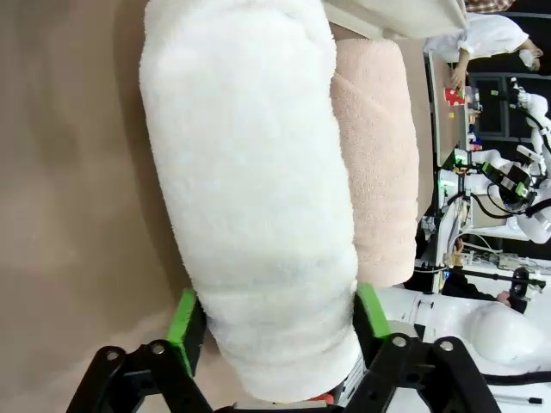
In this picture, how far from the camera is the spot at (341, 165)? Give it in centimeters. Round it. The estimated depth of the spot at (341, 165) from the camera is 13 cm.
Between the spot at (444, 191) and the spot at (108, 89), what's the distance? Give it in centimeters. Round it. Between the spot at (444, 191) and the spot at (108, 89), the distance is 171 cm.
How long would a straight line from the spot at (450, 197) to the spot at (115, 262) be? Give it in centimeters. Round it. The direct distance between the spot at (450, 197) and the spot at (115, 262) works out to 175 cm.
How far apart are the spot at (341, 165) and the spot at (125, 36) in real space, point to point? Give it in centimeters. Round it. The segment joining the spot at (341, 165) and the spot at (125, 36) has a length of 12 cm.
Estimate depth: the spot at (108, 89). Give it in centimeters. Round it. The camera is separated from the spot at (108, 89) by 12 cm.
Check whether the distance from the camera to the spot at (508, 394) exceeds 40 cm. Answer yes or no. Yes
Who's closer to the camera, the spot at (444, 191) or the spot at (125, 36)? Between the spot at (444, 191) and the spot at (125, 36), the lens is nearest to the spot at (125, 36).
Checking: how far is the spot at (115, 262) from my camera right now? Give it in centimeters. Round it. Relative to the camera, the spot at (115, 262) sits at a depth of 13 cm.
